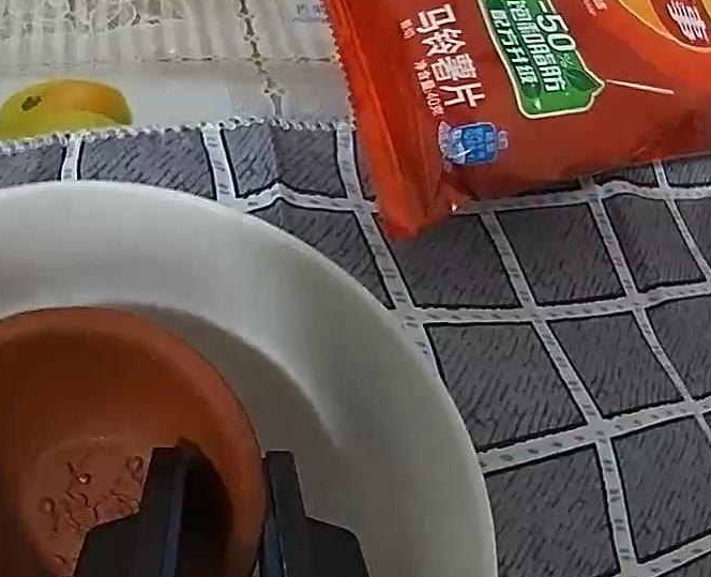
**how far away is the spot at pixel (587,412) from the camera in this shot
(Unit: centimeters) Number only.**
16.7

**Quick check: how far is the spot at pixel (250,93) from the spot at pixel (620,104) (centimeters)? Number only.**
11.0

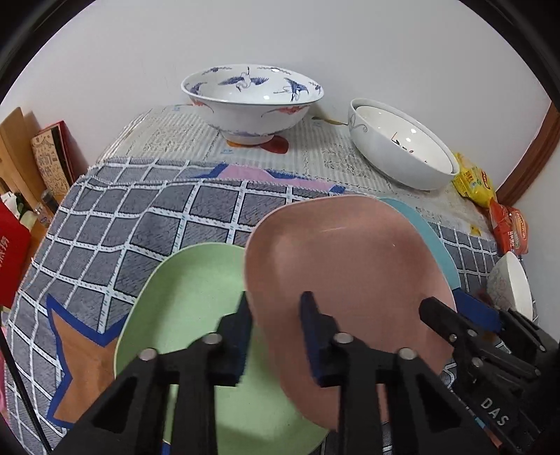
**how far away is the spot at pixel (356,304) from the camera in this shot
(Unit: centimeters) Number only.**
12.9

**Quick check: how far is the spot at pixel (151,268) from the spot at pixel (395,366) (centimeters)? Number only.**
16.4

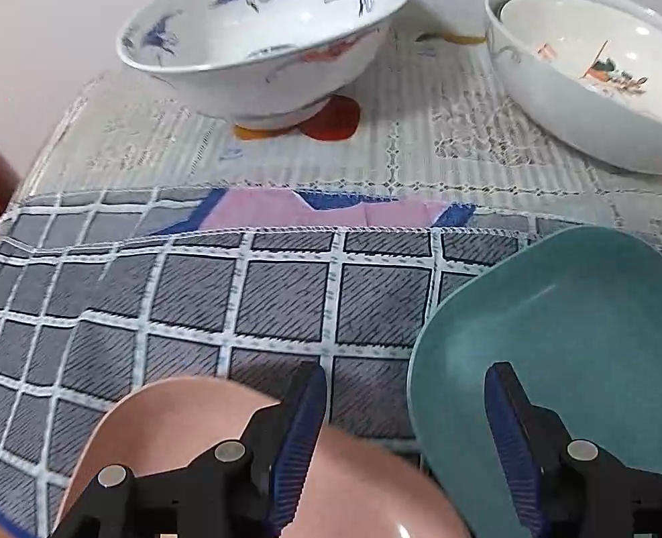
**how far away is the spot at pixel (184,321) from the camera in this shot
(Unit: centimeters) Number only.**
17.2

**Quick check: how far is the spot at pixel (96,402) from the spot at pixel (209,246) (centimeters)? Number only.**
9.0

